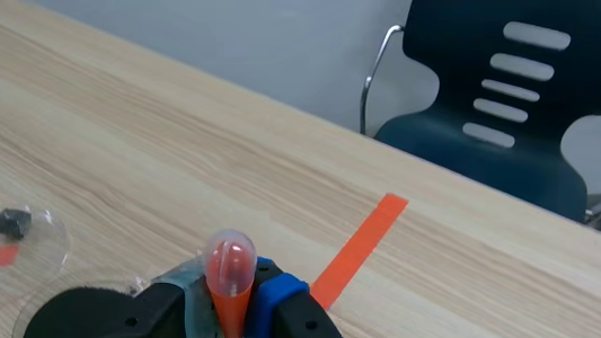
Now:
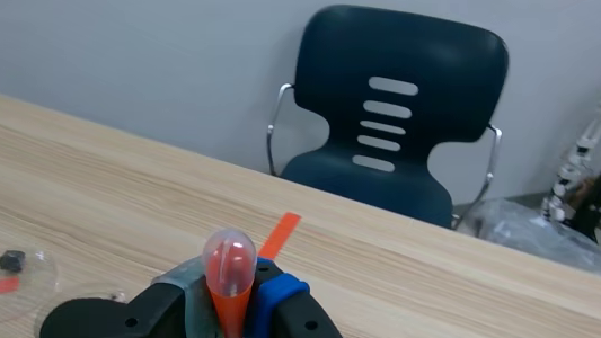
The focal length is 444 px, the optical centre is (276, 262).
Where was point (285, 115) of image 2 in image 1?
[388, 65]
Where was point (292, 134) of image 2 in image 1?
[393, 90]
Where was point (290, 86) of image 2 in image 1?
[399, 28]
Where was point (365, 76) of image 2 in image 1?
[501, 20]
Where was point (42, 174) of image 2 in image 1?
[78, 110]
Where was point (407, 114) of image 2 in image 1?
[547, 74]
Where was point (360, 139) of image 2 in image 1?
[477, 103]
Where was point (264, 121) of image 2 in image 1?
[362, 70]
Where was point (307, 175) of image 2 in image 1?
[404, 142]
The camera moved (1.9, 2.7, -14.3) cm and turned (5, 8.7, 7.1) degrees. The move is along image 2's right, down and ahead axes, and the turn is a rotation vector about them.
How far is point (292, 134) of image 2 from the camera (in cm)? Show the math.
Match in image 1: (393, 90)
Lens distortion: small
With the camera's turn undone = (393, 90) rotated by (-5, -8.7, -7.1) degrees = (302, 128)
Shift in x = 302 - 292 = 10 px
Pixels from centre = 302 - 276 = 26 px
Depth = (focal length * move right - pixels from centre * move ahead) / shift = (444 * 1.9 - 26 * (-14.3)) / 10 = (843.6 - (-371.8)) / 10 = 1215.4 / 10 = 121.5 cm
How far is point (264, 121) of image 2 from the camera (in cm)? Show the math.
Match in image 1: (362, 70)
Lens distortion: small
With the camera's turn undone = (362, 70) rotated by (-5, -8.7, -7.1) degrees = (271, 112)
Shift in y = 112 - 121 = -9 px, too small to triangulate
Depth ~ 116.4 cm
